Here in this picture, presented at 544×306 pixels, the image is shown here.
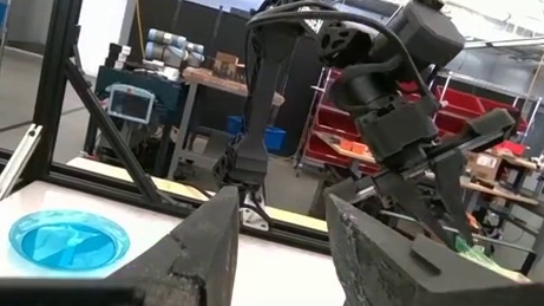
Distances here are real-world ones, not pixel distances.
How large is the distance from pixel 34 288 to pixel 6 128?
378.8 cm

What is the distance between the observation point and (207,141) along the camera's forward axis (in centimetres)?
353.2

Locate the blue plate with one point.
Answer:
(69, 239)

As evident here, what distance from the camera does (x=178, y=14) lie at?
3.888 m

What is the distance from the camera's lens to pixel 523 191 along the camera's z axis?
3.557 m

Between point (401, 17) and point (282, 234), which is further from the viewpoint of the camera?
point (282, 234)

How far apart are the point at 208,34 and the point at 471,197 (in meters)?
3.016

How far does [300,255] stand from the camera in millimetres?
691

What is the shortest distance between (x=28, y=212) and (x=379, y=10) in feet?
16.511

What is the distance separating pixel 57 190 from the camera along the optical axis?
0.638 metres

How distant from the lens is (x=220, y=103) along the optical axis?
12.895 ft

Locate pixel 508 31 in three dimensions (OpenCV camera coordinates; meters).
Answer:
(2.922, -1.519, 4.905)

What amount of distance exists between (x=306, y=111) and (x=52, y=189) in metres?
3.874

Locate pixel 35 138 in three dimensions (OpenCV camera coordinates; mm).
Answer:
(-407, -24, 623)

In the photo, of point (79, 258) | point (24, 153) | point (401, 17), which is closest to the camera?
point (401, 17)

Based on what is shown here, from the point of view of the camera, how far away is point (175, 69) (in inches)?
103.50

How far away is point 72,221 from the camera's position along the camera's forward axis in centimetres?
54.3

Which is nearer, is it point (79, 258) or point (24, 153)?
point (79, 258)
